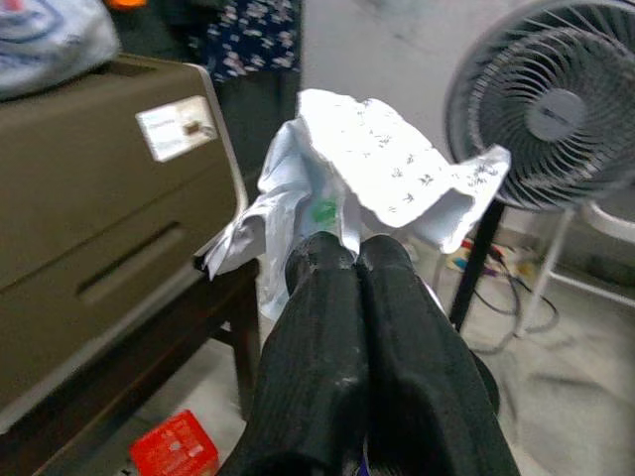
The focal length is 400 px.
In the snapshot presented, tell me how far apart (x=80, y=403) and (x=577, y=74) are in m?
0.673

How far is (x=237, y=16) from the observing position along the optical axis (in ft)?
3.418

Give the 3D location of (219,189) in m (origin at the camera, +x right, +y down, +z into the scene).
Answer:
(-0.117, -0.056, 0.495)

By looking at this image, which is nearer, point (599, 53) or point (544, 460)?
point (599, 53)

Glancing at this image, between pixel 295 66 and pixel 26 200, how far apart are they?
43.24 inches

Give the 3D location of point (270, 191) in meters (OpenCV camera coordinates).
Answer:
(-0.015, -0.014, 0.130)

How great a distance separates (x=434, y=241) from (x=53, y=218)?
319mm

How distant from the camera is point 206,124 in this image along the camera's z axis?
468 millimetres

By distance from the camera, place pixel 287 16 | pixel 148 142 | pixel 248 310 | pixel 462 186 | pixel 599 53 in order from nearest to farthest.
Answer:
pixel 462 186 → pixel 148 142 → pixel 599 53 → pixel 248 310 → pixel 287 16

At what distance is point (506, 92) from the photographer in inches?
20.11

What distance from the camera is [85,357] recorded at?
360 millimetres

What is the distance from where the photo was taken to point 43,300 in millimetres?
319

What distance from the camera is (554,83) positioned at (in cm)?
48.8

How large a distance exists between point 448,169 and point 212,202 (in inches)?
15.85

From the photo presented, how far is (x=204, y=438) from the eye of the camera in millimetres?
706

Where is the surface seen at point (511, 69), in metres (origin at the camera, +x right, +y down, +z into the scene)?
(0.244, -0.207, 0.499)

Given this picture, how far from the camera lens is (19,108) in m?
0.312

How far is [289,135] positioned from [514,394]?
3.328ft

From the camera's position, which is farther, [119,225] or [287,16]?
[287,16]

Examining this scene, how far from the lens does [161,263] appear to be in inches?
16.43

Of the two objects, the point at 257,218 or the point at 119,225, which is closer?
the point at 257,218

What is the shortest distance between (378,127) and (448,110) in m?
0.462

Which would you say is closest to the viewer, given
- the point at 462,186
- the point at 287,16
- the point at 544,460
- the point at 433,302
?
the point at 433,302
